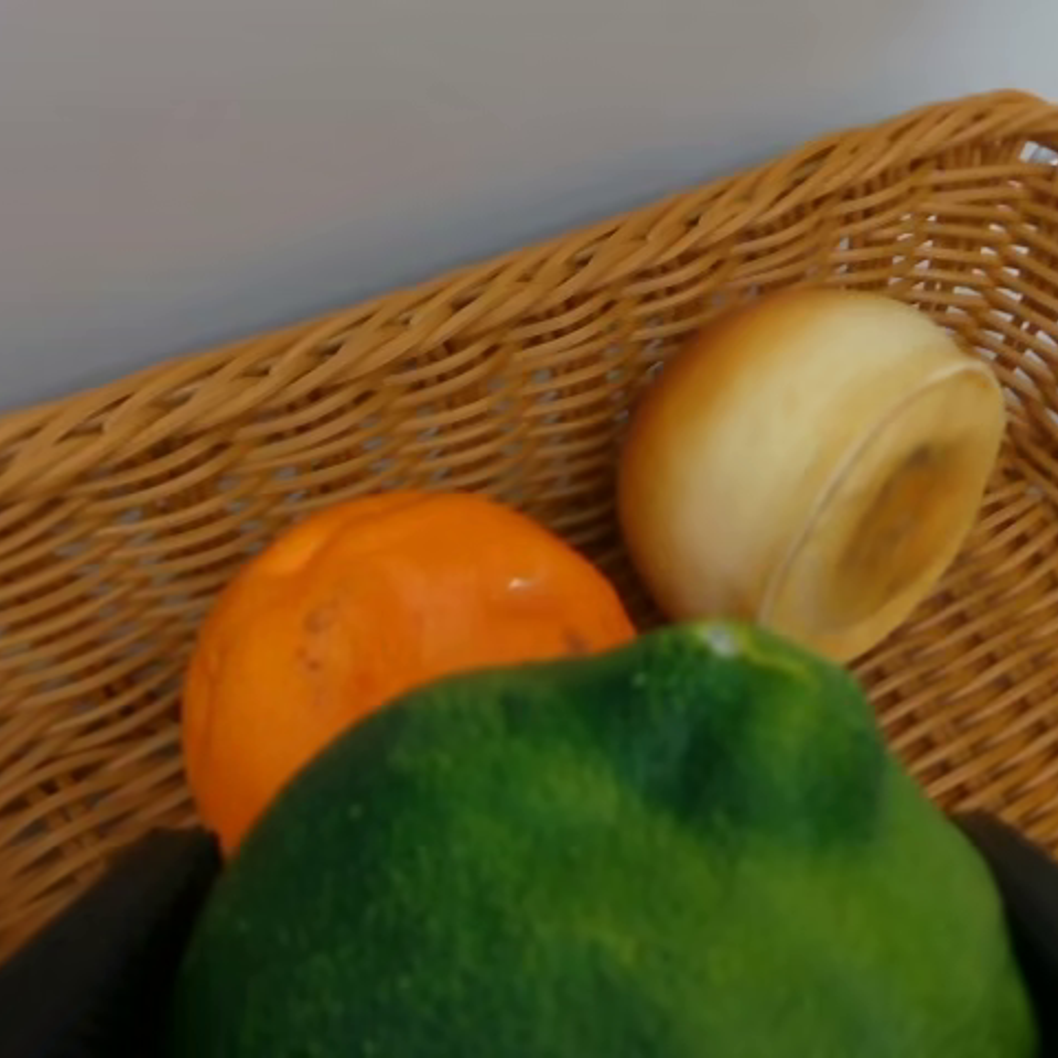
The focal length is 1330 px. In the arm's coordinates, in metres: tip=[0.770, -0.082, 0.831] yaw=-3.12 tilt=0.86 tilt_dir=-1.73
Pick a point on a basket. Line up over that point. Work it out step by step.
Basket: pixel (18, 554)
Where the gripper would land: (570, 863)
Offset right in the image ≈ -0.067 m
Offset up in the image ≈ 0.059 m
Image right, in the arm's axes = (cos(yaw), sin(yaw)) = (cos(-3.12), sin(-3.12)) = (-1.000, -0.022)
Image up, in the arm's axes = (-sin(yaw), cos(yaw)) = (0.022, -1.000)
Move = offset right × image right + offset up × image up = -0.067 × (-1.000, -0.022) + 0.059 × (0.022, -1.000) = (0.068, -0.058) m
Goal = tip + move = (0.770, -0.082) + (0.068, -0.058) = (0.838, -0.140) m
Distance to move = √(0.068² + (-0.058)²) = 0.089 m
Lined up before moving (within 0.02 m)? 0.089 ≥ 0.02, so no
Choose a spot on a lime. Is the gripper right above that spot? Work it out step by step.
Lime: pixel (611, 884)
Where the gripper would land: (570, 863)
Offset right in the image ≈ -0.007 m (as if seen from straight overhead; perspective puts the point's pixel right of the landing spot)
Offset up in the image ≈ -0.011 m
Image right, in the arm's axes = (cos(yaw), sin(yaw)) = (cos(-3.12), sin(-3.12)) = (-1.000, -0.022)
Image up, in the arm's axes = (-sin(yaw), cos(yaw)) = (0.022, -1.000)
Move = offset right × image right + offset up × image up = -0.007 × (-1.000, -0.022) + (-0.011) × (0.022, -1.000) = (0.007, 0.011) m
Goal = tip + move = (0.770, -0.082) + (0.007, 0.011) = (0.777, -0.071) m
Distance to move = √(0.007² + 0.011²) = 0.013 m
Lined up (within 0.02 m)? 0.013 < 0.02, so yes
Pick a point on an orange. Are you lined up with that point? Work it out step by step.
Orange: pixel (380, 629)
Where the gripper would land: (570, 863)
Offset right in the image ≈ -0.013 m
Offset up in the image ≈ 0.043 m
Image right, in the arm's axes = (cos(yaw), sin(yaw)) = (cos(-3.12), sin(-3.12)) = (-1.000, -0.022)
Image up, in the arm's axes = (-sin(yaw), cos(yaw)) = (0.022, -1.000)
Move = offset right × image right + offset up × image up = -0.013 × (-1.000, -0.022) + 0.043 × (0.022, -1.000) = (0.014, -0.043) m
Goal = tip + move = (0.770, -0.082) + (0.014, -0.043) = (0.784, -0.125) m
Distance to move = √(0.014² + (-0.043)²) = 0.045 m
Lined up (within 0.02 m)? 0.045 ≥ 0.02, so no
